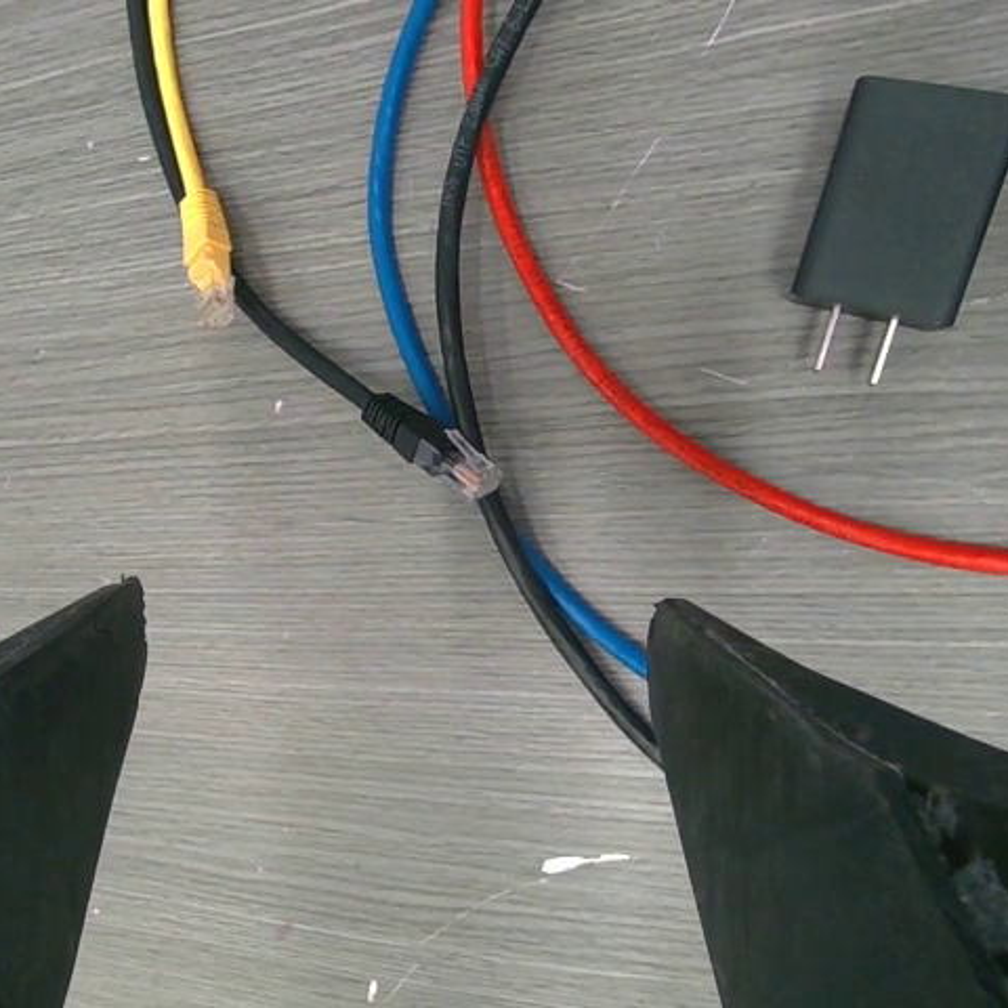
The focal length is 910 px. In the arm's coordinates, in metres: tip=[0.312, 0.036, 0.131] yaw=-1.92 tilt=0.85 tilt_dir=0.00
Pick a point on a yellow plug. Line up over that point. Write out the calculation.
Yellow plug: at (204, 215)
Spot straight below the gripper: (543, 531)
Gap right in the picture ≈ -0.098 m
Gap up in the picture ≈ 0.090 m
Picture right, in the arm's axes = (cos(yaw), sin(yaw)) = (cos(-1.92), sin(-1.92)) = (-0.342, -0.940)
Picture up, in the arm's axes = (-sin(yaw), cos(yaw)) = (0.940, -0.342)
Move = gap right * picture right + gap up * picture up = -0.098 * (-0.342, -0.940) + 0.090 * (0.940, -0.342) = (0.118, 0.061) m
New position = tip + move = (0.312, 0.036) + (0.118, 0.061) = (0.430, 0.097) m
Distance to move = sqrt(0.118^2 + 0.061^2) = 0.133 m
Lined up to begin with (within 0.02 m)? 0.133 >= 0.02, so no
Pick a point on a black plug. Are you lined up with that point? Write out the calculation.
Black plug: at (927, 141)
Spot straight below the gripper: (543, 531)
Gap right in the picture ≈ 0.088 m
Gap up in the picture ≈ 0.092 m
Picture right, in the arm's axes = (cos(yaw), sin(yaw)) = (cos(-1.92), sin(-1.92)) = (-0.342, -0.940)
Picture up, in the arm's axes = (-sin(yaw), cos(yaw)) = (0.940, -0.342)
Move = gap right * picture right + gap up * picture up = 0.088 * (-0.342, -0.940) + 0.092 * (0.940, -0.342) = (0.056, -0.114) m
New position = tip + move = (0.312, 0.036) + (0.056, -0.114) = (0.368, -0.078) m
Distance to move = sqrt(0.056^2 + (-0.114)^2) = 0.127 m
Lined up (within 0.02 m)? 0.127 >= 0.02, so no
